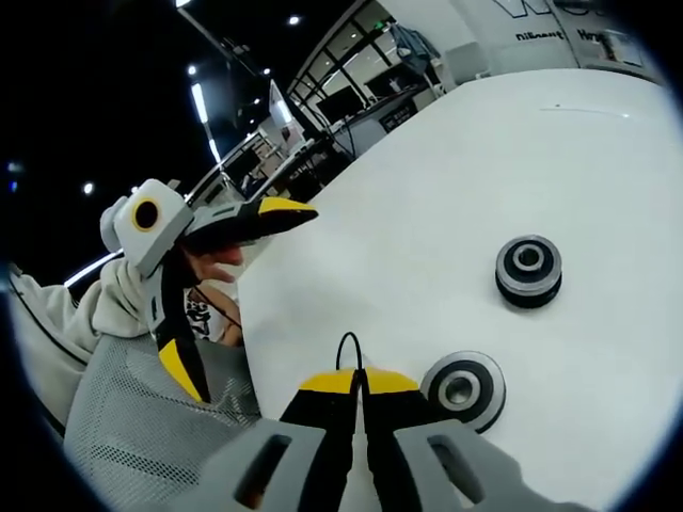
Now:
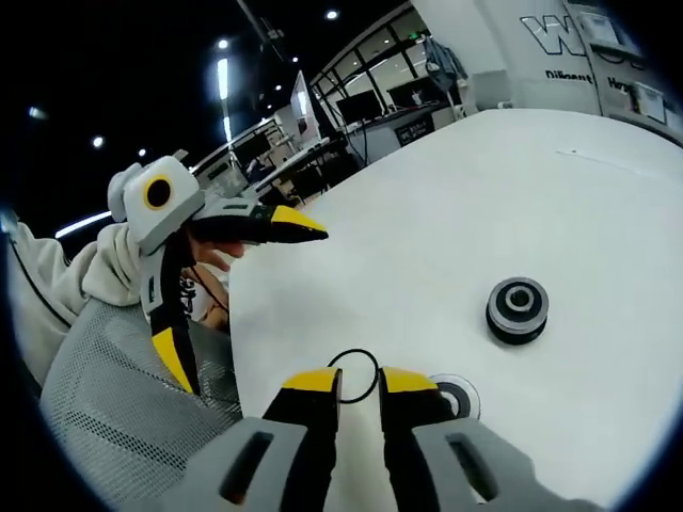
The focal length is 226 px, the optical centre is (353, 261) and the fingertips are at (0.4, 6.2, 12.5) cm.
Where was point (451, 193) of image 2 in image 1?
[441, 167]
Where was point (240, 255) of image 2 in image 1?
[240, 260]
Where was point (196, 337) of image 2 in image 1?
[211, 353]
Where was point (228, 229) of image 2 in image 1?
[220, 234]
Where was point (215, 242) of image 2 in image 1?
[212, 253]
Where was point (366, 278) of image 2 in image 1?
[369, 265]
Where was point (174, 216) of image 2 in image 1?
[166, 234]
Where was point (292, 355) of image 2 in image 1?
[304, 357]
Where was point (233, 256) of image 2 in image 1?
[234, 264]
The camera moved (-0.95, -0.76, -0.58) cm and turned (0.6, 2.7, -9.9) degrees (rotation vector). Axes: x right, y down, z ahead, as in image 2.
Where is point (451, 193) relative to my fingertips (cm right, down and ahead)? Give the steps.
Same point in image 1: (441, 167)
Lens distortion: too large to triangulate
Estimated depth ≈ 27.5 cm
Right of the camera ≈ 13.3 cm
Down from the camera ≈ -9.2 cm
From the fingertips = (right, down, depth) − fingertips = (13.3, -9.2, 27.5) − (0.4, 6.2, 12.5) = (12.9, -15.4, 15.0) cm
Between the fingers? no
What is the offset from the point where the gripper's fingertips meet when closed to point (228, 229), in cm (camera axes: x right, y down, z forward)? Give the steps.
Same point in image 1: (220, 234)
Lens distortion: too large to triangulate
Estimated depth ≈ 17.9 cm
Right of the camera ≈ -11.1 cm
Down from the camera ≈ -2.9 cm
From the fingertips = (right, down, depth) − fingertips = (-11.1, -2.9, 17.9) − (0.4, 6.2, 12.5) = (-11.5, -9.1, 5.4) cm
Between the fingers? no
